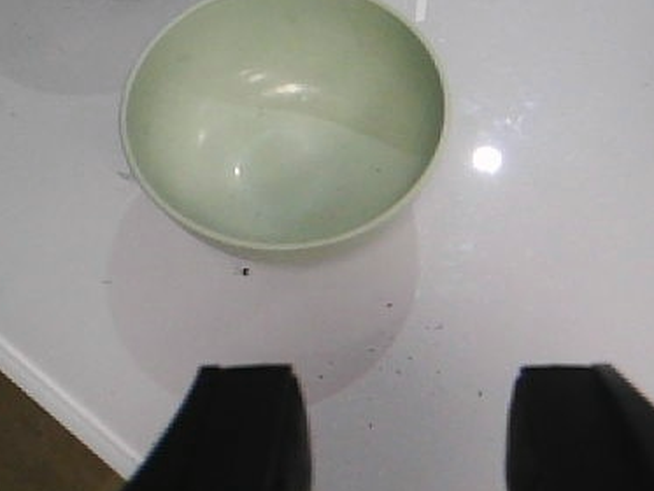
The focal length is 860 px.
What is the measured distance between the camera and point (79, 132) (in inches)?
16.46

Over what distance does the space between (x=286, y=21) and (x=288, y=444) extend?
12.21 inches

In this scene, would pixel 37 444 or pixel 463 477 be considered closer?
pixel 463 477

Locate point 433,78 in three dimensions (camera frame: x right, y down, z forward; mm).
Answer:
(44, -69, 352)

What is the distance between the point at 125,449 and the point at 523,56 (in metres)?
0.263

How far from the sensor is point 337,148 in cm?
39.8

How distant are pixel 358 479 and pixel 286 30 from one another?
0.643ft

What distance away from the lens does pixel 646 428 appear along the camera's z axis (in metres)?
0.093

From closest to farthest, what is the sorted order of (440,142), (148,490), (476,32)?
(148,490), (440,142), (476,32)

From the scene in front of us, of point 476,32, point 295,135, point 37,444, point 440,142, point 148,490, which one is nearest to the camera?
point 148,490

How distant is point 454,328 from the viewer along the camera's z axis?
36.9 cm

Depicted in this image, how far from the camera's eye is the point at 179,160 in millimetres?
377

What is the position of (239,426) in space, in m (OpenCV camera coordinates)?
(-0.010, 0.020, 0.100)

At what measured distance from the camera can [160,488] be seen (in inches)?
3.60

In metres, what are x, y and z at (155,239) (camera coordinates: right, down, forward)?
(-0.076, -0.003, 0.391)

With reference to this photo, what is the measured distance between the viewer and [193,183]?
1.239 ft

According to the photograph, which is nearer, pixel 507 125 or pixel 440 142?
pixel 440 142

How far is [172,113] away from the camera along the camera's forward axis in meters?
0.378

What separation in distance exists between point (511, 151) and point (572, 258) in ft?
0.199

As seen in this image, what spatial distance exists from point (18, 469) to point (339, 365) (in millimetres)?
844

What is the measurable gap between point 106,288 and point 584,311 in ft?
0.679

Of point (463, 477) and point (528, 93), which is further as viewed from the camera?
point (528, 93)

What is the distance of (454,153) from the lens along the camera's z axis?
16.00 inches
